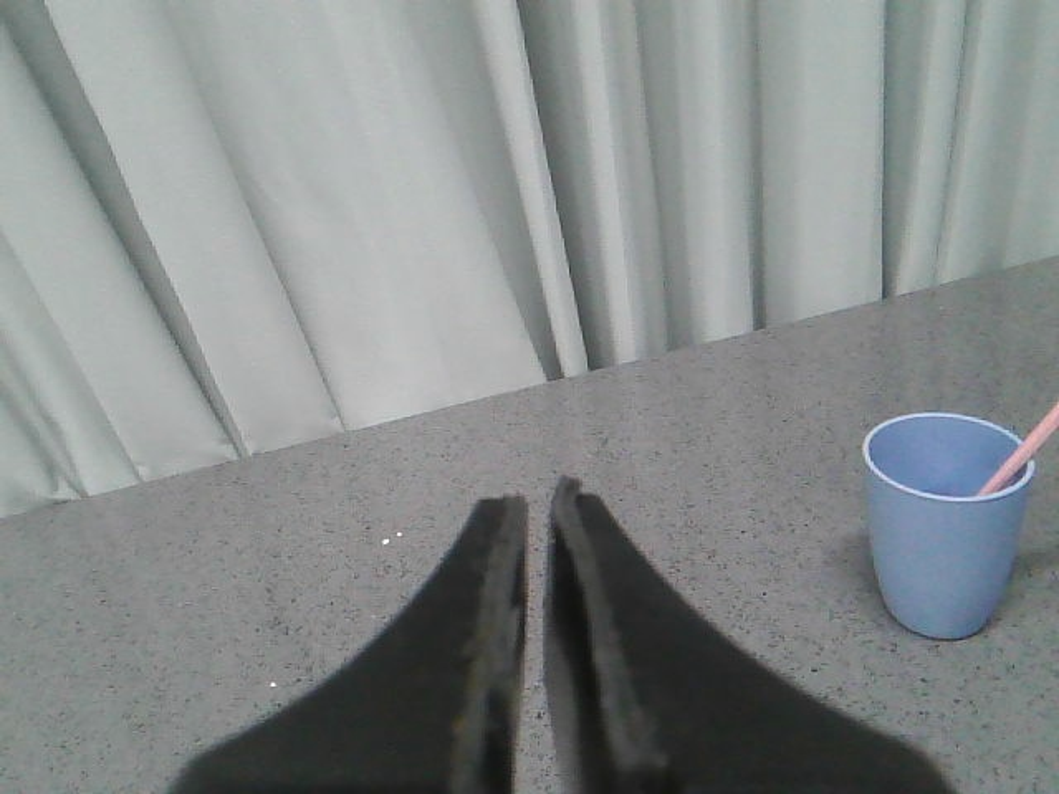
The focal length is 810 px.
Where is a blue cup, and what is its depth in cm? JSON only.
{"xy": [943, 541], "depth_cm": 39.8}
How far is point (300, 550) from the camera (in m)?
0.610
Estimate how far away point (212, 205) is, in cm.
63.6
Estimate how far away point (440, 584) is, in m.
0.090
